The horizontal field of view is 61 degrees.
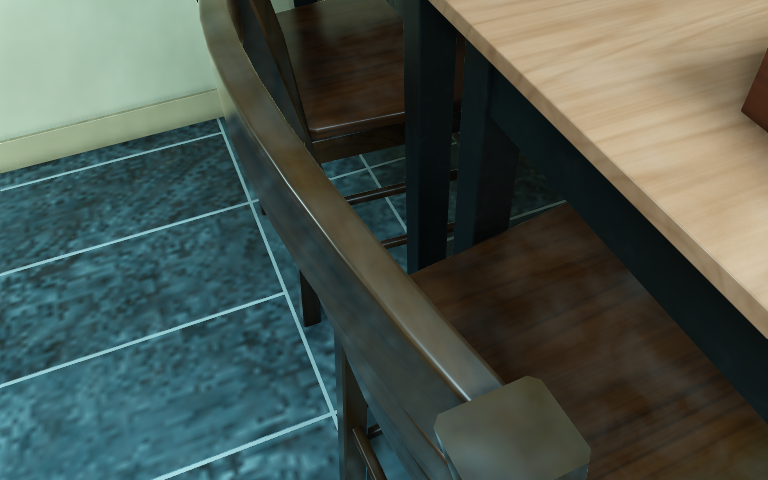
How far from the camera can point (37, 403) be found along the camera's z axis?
118.7 cm

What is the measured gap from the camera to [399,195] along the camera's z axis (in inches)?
60.55

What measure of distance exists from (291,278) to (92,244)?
0.475 m

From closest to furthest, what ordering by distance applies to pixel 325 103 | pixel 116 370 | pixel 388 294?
pixel 388 294
pixel 325 103
pixel 116 370

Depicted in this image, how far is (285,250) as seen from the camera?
1.428 m

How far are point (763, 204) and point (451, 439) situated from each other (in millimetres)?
312

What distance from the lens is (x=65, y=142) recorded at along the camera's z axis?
165.9 centimetres

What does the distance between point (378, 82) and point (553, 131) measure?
0.519m

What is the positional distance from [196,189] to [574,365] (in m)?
1.147

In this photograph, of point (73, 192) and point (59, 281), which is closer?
point (59, 281)

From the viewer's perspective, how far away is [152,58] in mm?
1611

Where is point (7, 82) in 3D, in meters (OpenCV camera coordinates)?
(-0.879, -0.368, 1.518)

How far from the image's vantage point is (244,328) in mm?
1286

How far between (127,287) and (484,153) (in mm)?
942

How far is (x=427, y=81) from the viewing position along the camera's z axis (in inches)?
32.78

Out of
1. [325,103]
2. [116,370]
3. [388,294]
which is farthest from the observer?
[116,370]

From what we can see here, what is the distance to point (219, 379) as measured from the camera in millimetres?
1208

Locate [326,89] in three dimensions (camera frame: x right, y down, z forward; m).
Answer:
(-0.092, -0.240, 1.037)

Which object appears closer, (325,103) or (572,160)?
(572,160)

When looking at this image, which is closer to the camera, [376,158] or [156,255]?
[156,255]

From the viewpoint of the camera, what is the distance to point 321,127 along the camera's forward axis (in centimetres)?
97.0

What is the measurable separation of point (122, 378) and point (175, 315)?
160 millimetres

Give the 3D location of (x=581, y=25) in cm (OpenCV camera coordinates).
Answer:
(16.8, -18.3, 55.4)
